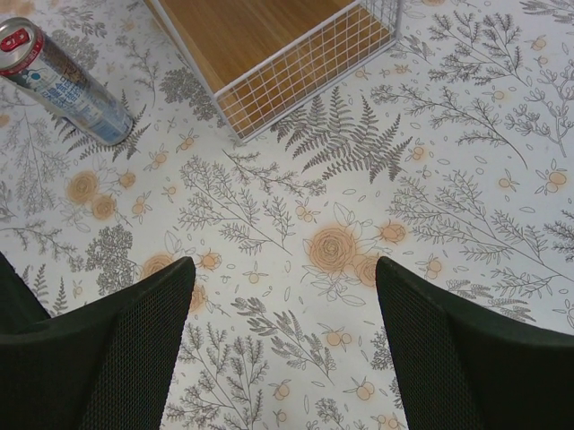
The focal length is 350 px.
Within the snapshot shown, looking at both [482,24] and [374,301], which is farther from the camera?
[482,24]

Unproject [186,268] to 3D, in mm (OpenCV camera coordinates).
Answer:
(-39, 19, 138)

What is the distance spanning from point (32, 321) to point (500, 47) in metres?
0.550

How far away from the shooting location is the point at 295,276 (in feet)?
1.053

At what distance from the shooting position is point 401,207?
32.0 cm

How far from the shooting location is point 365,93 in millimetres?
360

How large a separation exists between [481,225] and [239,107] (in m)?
0.258

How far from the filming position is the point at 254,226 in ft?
1.124

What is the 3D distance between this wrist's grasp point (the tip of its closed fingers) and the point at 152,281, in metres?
0.056

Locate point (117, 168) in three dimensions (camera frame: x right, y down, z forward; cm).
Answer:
(-19.0, -5.6, 39.4)

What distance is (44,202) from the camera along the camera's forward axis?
40.1cm

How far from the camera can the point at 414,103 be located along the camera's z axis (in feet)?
1.136

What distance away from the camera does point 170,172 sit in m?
0.378

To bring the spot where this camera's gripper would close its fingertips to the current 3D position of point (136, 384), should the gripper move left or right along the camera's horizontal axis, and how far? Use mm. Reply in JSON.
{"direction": "left", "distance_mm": 39}

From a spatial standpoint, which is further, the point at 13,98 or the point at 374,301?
the point at 13,98

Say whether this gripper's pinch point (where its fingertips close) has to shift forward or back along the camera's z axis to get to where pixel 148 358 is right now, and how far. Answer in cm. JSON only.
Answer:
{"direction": "back", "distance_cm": 4.9}

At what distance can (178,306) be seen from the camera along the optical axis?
0.128 m

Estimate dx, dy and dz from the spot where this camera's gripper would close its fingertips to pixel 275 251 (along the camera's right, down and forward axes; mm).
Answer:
(-9, 11, 182)

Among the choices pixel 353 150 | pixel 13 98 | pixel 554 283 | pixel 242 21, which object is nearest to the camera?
pixel 554 283

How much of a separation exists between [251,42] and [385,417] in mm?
390

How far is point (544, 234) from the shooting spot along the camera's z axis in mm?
290

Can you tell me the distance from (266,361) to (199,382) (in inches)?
2.52

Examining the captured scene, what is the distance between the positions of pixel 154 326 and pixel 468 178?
0.985 feet

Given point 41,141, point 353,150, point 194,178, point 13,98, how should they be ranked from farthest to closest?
point 13,98, point 41,141, point 194,178, point 353,150

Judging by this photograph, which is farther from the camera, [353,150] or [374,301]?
[353,150]

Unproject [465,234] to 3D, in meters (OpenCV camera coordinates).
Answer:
(0.153, 0.013, 0.303)

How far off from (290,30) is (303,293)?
28.3 centimetres
